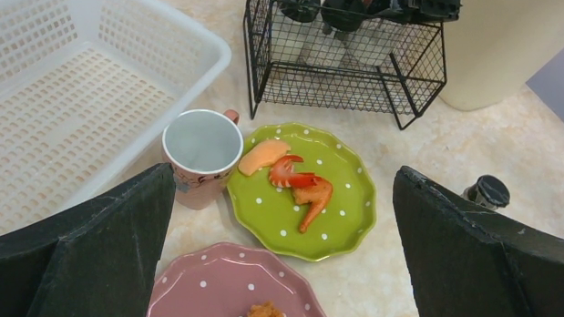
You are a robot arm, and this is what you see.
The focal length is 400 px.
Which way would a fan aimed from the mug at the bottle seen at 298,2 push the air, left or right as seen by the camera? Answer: right
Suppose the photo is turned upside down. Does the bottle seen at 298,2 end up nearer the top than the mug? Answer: no
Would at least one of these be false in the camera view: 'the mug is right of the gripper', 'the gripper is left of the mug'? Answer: yes
